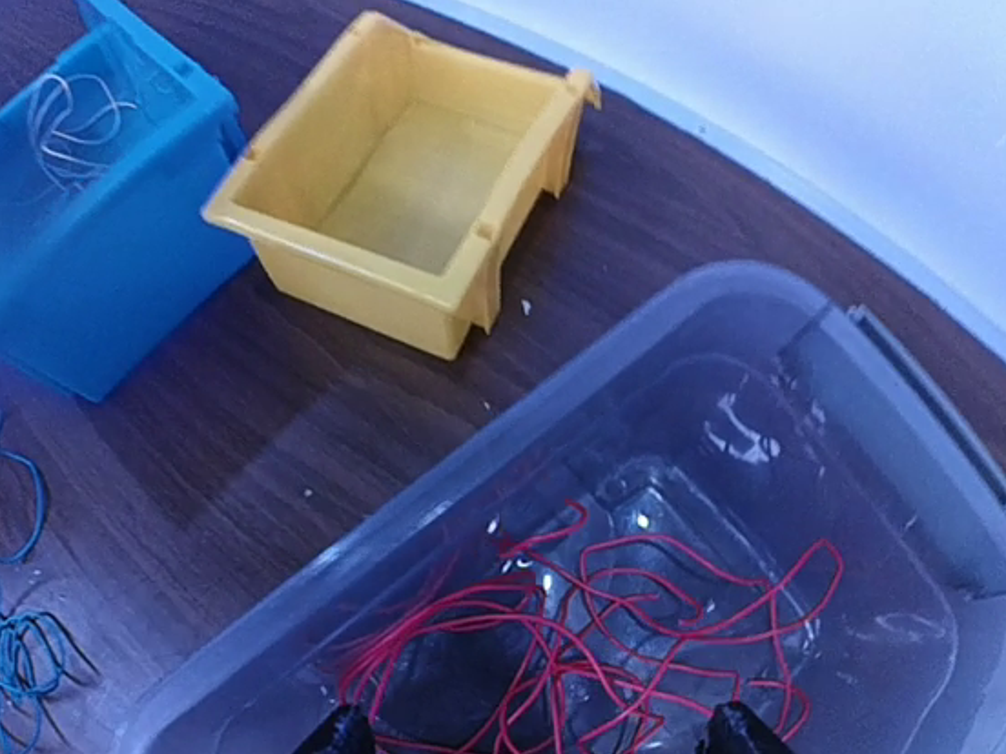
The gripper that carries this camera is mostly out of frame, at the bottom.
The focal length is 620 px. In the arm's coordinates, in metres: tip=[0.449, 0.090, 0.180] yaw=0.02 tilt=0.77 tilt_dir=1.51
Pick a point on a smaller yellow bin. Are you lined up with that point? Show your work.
Smaller yellow bin: at (381, 197)
Going straight down, the gripper lands at: (510, 676)
Offset right in the picture: about -0.070 m
Offset up in the picture: about 0.237 m
Picture right, in the arm's axes = (cos(yaw), sin(yaw)) = (cos(0.02), sin(0.02)) = (1.000, 0.020)
Picture up, in the arm's axes = (-sin(yaw), cos(yaw)) = (-0.020, 1.000)
Move = offset right * picture right + offset up * picture up = -0.070 * (1.000, 0.020) + 0.237 * (-0.020, 1.000) = (-0.075, 0.236) m
New position = tip + move = (0.449, 0.090) + (-0.075, 0.236) = (0.374, 0.326) m
Distance to move = sqrt((-0.075)^2 + 0.236^2) = 0.248 m
Lined up (within 0.02 m)? 0.248 >= 0.02, so no
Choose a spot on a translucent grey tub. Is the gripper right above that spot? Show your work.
Translucent grey tub: at (749, 423)
Going straight down, the gripper lands at: (510, 676)
Offset right in the picture: about 0.084 m
Offset up in the picture: about 0.088 m
Picture right, in the arm's axes = (cos(yaw), sin(yaw)) = (cos(0.02), sin(0.02)) = (1.000, 0.020)
Picture up, in the arm's axes = (-sin(yaw), cos(yaw)) = (-0.020, 1.000)
Move = offset right * picture right + offset up * picture up = 0.084 * (1.000, 0.020) + 0.088 * (-0.020, 1.000) = (0.082, 0.090) m
New position = tip + move = (0.449, 0.090) + (0.082, 0.090) = (0.531, 0.180) m
Distance to move = sqrt(0.082^2 + 0.090^2) = 0.122 m
Lined up (within 0.02 m)? 0.122 >= 0.02, so no
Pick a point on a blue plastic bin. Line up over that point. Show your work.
Blue plastic bin: at (66, 283)
Going straight down, the gripper lands at: (510, 676)
Offset right in the picture: about -0.184 m
Offset up in the picture: about 0.139 m
Picture right, in the arm's axes = (cos(yaw), sin(yaw)) = (cos(0.02), sin(0.02)) = (1.000, 0.020)
Picture up, in the arm's axes = (-sin(yaw), cos(yaw)) = (-0.020, 1.000)
Move = offset right * picture right + offset up * picture up = -0.184 * (1.000, 0.020) + 0.139 * (-0.020, 1.000) = (-0.187, 0.135) m
New position = tip + move = (0.449, 0.090) + (-0.187, 0.135) = (0.262, 0.225) m
Distance to move = sqrt((-0.187)^2 + 0.135^2) = 0.231 m
Already lined up (within 0.02 m)? 0.231 >= 0.02, so no
